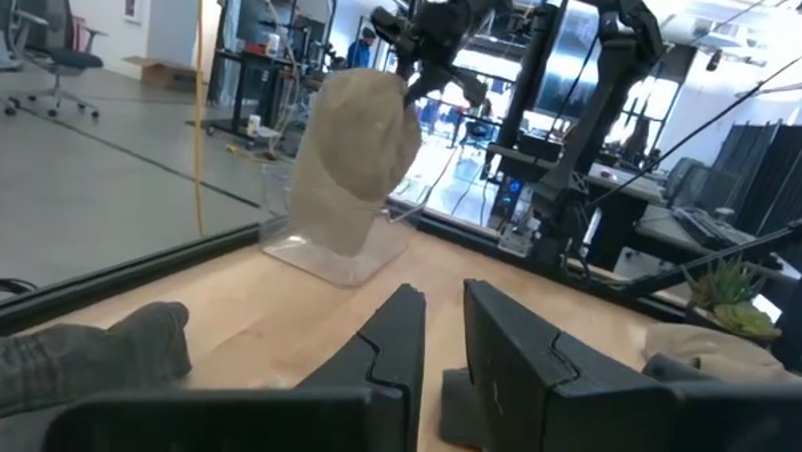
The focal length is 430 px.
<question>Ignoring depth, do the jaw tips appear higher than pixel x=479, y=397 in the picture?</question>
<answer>Yes.</answer>
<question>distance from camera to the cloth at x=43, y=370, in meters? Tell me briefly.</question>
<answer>The camera is 0.210 meters from the cloth at x=43, y=370.</answer>
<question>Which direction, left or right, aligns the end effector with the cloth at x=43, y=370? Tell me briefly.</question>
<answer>Left for the cloth at x=43, y=370.</answer>
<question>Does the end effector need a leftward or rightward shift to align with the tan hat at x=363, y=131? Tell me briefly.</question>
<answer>Left for the tan hat at x=363, y=131.</answer>
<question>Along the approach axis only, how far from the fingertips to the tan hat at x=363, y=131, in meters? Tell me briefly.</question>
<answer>Looks like 0.403 meters.</answer>
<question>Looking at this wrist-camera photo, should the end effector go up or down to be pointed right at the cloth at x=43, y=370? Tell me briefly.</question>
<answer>Down, toward the cloth at x=43, y=370.</answer>
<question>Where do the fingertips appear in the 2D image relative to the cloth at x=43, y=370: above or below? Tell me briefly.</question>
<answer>The fingertips appear above the cloth at x=43, y=370 in the 2D image.</answer>
